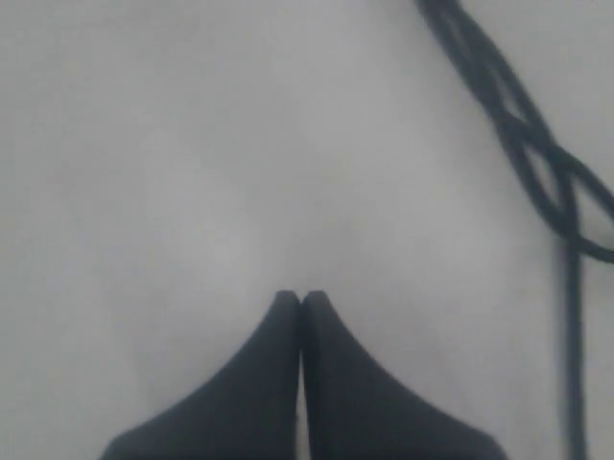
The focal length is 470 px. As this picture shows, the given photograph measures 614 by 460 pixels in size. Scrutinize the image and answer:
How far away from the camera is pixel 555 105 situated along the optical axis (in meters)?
0.244

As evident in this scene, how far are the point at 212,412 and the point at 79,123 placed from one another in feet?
0.745

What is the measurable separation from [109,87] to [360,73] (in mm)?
134

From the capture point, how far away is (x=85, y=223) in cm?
23.8

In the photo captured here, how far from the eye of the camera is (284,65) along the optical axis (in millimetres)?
255

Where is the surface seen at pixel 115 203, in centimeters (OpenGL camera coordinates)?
(-9.6, 0.3, -24.1)

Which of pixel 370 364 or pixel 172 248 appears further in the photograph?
pixel 172 248

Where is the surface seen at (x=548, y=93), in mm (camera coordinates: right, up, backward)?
(125, 59, -245)

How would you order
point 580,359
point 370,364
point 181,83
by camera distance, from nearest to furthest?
point 370,364, point 580,359, point 181,83

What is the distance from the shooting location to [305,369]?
3.79 inches

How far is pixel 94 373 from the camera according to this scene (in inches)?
8.77

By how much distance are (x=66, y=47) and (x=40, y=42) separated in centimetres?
1.5

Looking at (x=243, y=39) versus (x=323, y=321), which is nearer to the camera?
(x=323, y=321)

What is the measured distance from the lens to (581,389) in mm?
221

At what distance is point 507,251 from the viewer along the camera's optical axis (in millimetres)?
232

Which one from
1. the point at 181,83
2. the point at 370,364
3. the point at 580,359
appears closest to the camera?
the point at 370,364

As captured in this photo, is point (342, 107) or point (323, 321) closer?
point (323, 321)

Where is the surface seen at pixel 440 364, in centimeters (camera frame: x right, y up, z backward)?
(6.3, -7.3, -22.2)

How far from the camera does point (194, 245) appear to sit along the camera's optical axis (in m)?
0.235

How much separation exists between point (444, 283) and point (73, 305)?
179 millimetres

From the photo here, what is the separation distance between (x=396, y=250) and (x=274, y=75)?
0.113m

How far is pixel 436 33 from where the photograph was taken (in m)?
0.253

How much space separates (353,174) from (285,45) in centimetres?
8.2
